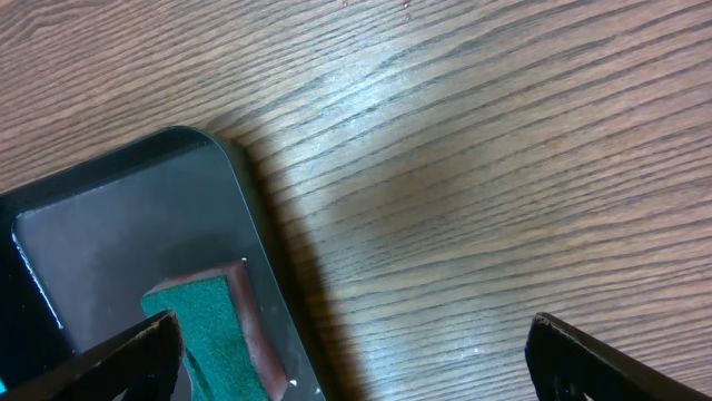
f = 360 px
If the camera had to dodge the sponge seen at x=234, y=367, which way should it dodge, left or right?
=> Right.
Suppose the right side of the image were blacked out. Would the sponge seen at x=234, y=367 be hidden?
=> No.
